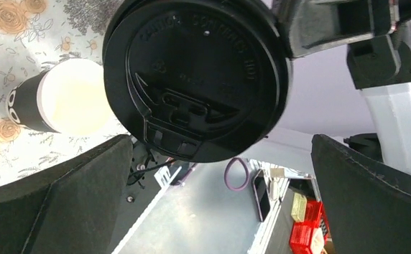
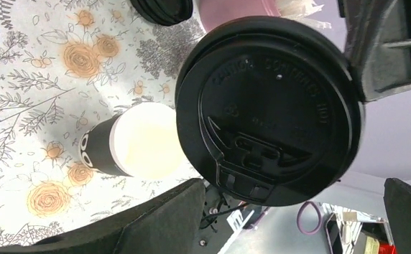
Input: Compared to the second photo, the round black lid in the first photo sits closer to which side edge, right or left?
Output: left
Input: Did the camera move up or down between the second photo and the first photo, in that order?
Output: down
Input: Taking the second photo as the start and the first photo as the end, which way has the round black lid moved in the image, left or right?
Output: left
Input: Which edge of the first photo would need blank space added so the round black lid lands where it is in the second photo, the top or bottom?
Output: top
